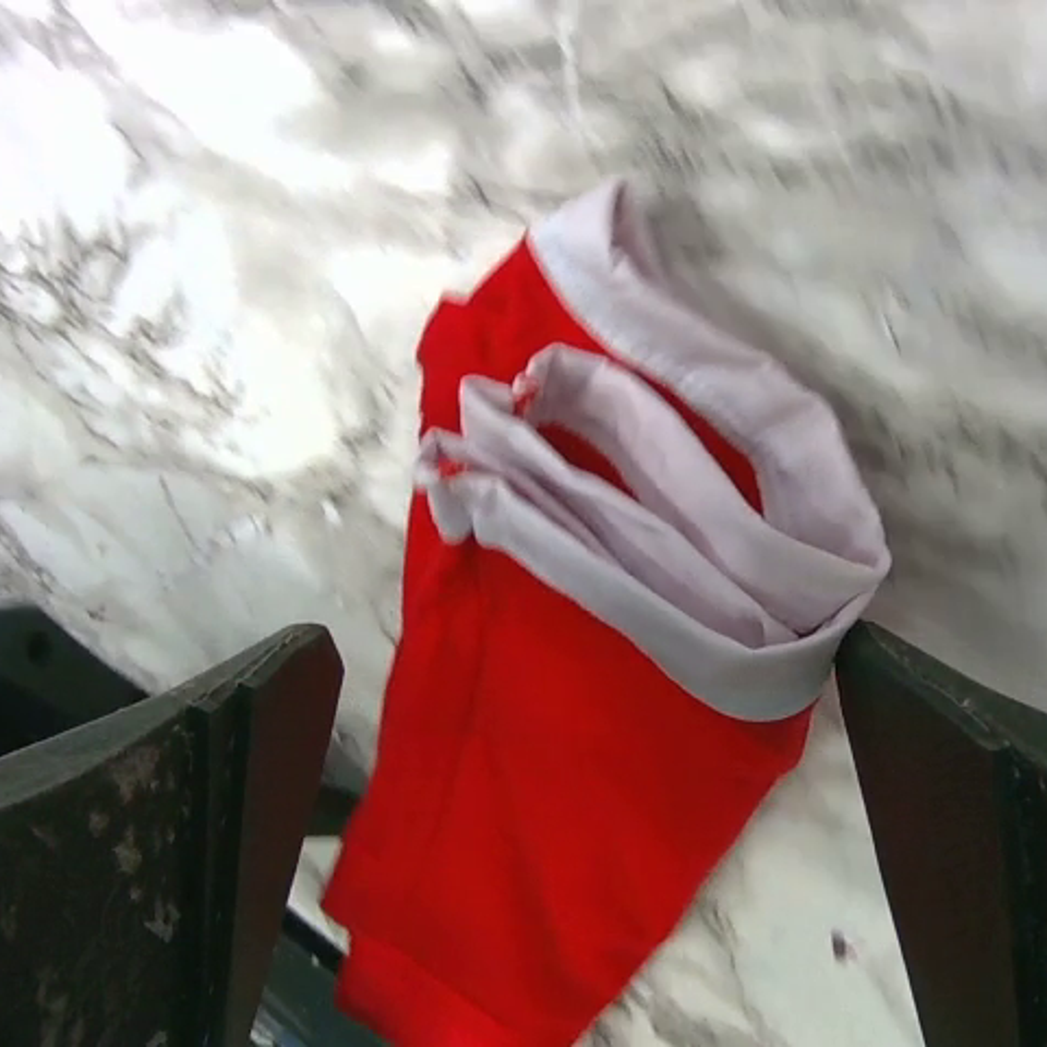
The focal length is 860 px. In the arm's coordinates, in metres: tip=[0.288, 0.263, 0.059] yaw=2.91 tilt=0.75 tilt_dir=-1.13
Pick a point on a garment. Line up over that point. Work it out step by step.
Garment: pixel (644, 555)
Spot straight below the gripper: (601, 631)
Gap right in the image ≈ 0.006 m
Gap up in the image ≈ 0.014 m
Image right, in the arm's axes = (cos(yaw), sin(yaw)) = (cos(2.91), sin(2.91)) = (-0.973, 0.230)
Image up, in the arm's axes = (-sin(yaw), cos(yaw)) = (-0.230, -0.973)
Move = gap right · image right + gap up · image up = 0.006 · (-0.973, 0.230) + 0.014 · (-0.230, -0.973) = (-0.009, -0.012) m
New position = tip + move = (0.288, 0.263) + (-0.009, -0.012) = (0.279, 0.251) m
Length of the move = √((-0.009)² + (-0.012)²) = 0.015 m
Lined up already (within 0.02 m)? 0.015 < 0.02, so yes
